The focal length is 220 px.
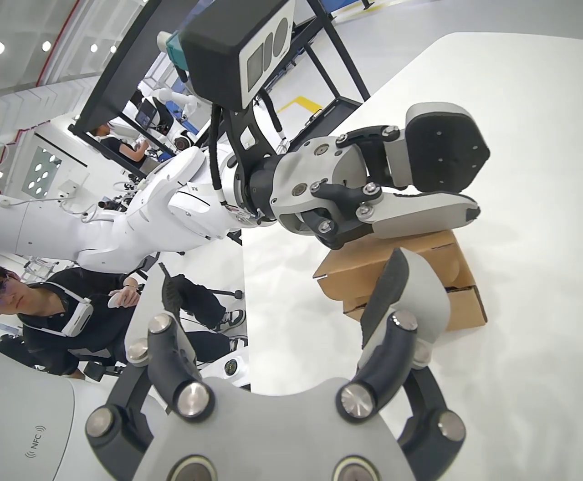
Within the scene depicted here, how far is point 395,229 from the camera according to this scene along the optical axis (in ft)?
0.442

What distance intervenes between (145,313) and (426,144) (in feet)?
0.603

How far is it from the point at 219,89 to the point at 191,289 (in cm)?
95.8

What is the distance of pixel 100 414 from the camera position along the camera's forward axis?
61 millimetres

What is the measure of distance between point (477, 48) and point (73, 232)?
0.765 metres

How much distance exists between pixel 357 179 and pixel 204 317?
105.4cm

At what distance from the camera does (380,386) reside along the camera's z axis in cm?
6.1

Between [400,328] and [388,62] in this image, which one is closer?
[400,328]

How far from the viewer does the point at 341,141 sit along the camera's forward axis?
0.547 feet

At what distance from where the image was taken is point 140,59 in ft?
2.209

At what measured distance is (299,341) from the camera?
279 millimetres

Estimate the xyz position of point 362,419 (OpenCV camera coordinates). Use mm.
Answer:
(21, 45, 53)

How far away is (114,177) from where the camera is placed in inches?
151.24

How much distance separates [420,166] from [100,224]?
497 mm

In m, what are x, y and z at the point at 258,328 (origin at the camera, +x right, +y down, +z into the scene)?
(-0.033, 0.135, 0.336)

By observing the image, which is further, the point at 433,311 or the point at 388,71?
the point at 388,71

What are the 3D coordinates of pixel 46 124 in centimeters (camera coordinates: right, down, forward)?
(-456.0, -229.0, 395.5)

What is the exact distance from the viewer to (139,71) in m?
0.736

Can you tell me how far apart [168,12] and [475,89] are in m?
0.817

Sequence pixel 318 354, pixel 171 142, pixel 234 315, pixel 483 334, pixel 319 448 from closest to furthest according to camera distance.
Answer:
1. pixel 319 448
2. pixel 483 334
3. pixel 318 354
4. pixel 234 315
5. pixel 171 142

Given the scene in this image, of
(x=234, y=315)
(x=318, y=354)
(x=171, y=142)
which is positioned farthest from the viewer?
(x=171, y=142)

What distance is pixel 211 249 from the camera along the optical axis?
6.633ft

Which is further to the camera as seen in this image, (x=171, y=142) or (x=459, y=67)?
(x=171, y=142)
